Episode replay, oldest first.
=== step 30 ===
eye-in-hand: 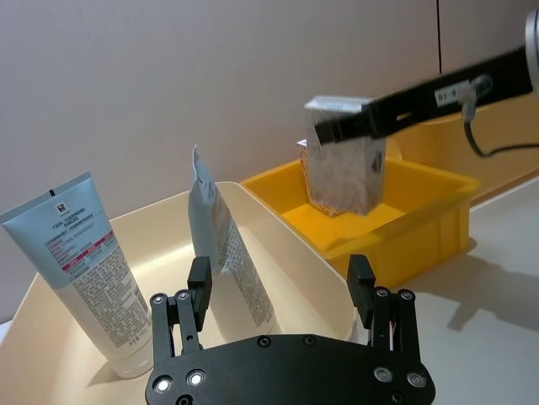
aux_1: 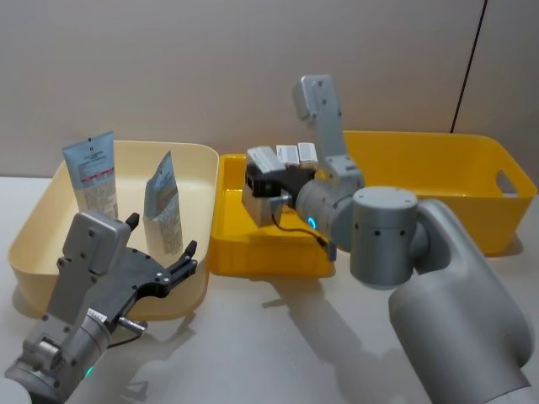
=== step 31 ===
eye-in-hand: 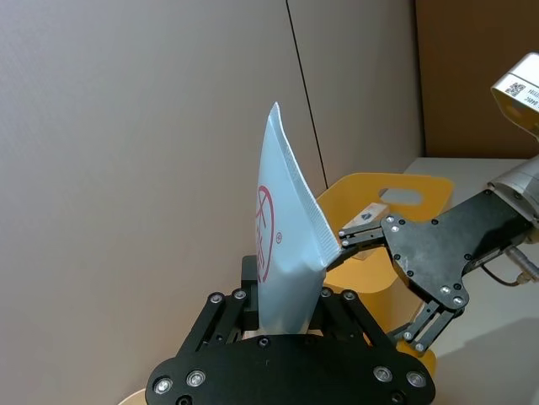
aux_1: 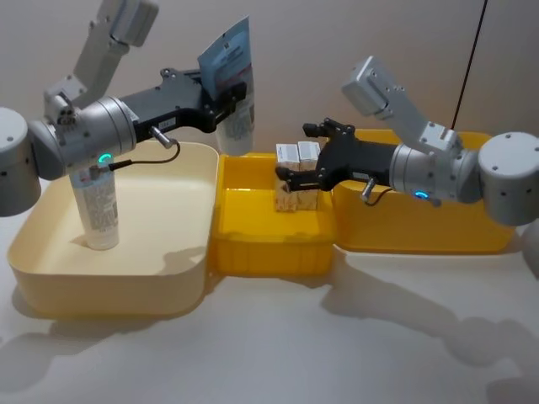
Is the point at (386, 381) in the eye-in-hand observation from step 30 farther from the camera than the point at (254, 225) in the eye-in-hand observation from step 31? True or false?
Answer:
false
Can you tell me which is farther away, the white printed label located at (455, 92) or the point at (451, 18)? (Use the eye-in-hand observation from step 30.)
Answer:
the point at (451, 18)
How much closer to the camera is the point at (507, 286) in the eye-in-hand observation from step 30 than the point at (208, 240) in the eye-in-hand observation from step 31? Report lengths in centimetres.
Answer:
15 centimetres
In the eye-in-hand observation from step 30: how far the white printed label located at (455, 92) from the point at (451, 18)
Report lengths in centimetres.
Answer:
roughly 45 centimetres
